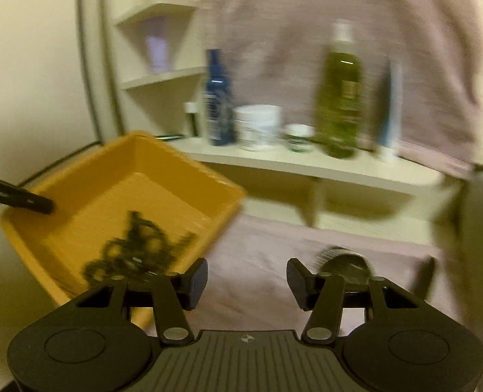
Query: The tray @ x=194, y=165 is how far from the camera?
Result: Roughly 35.8 centimeters from the viewpoint.
Query: Tell me the distance from the viewpoint to the spot at x=146, y=181.
Result: The spot at x=146, y=181 sits about 38.3 centimeters away.
Query: Is the spot at x=65, y=124 set back farther from the camera than the spot at x=360, y=162? (yes/no)
Result: Yes
Query: Tell me the distance from the camera to the beads @ x=133, y=250.
Result: Somewhere near 25.9 centimeters.
